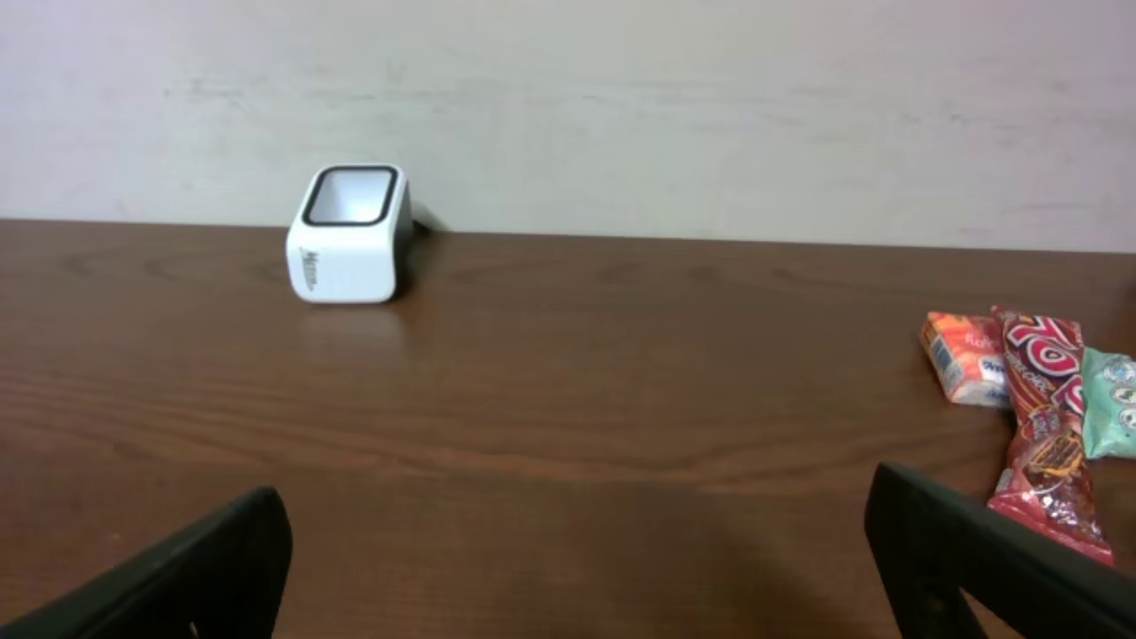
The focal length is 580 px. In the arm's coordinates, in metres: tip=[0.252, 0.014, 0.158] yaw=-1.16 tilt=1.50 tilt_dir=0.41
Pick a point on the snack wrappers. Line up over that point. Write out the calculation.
Snack wrappers: at (1039, 426)
Going straight down, the gripper lands: below the picture
Gap right in the picture: about 0.272 m
Gap up in the picture: about 0.191 m
Picture right, in the arm's axes = (cos(yaw), sin(yaw)) = (cos(-1.16), sin(-1.16)) = (0.399, -0.917)
Picture up, in the arm's axes = (-sin(yaw), cos(yaw)) = (0.917, 0.399)
Move = gap right * picture right + gap up * picture up = 0.272 * (0.399, -0.917) + 0.191 * (0.917, 0.399) = (0.284, -0.173) m
Target = tip + move = (0.252, 0.014) + (0.284, -0.173) = (0.536, -0.159) m
Distance to move = sqrt(0.284^2 + (-0.173)^2) = 0.333 m
Lined up already (within 0.02 m)? 0.333 >= 0.02, so no
